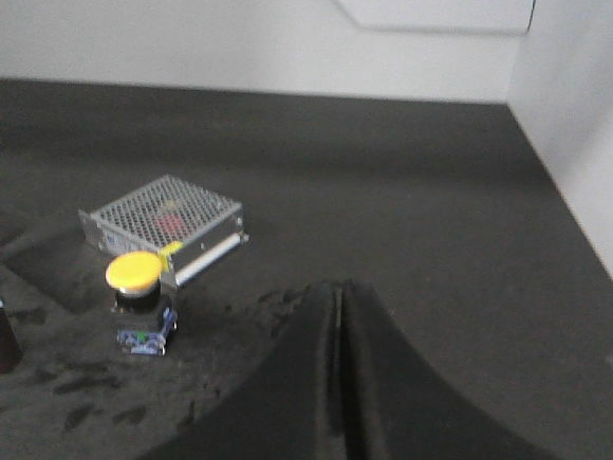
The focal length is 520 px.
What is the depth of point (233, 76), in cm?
92.2
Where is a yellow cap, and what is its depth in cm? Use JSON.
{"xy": [132, 272], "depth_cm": 37.8}
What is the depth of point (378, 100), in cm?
89.3
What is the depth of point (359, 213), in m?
0.591
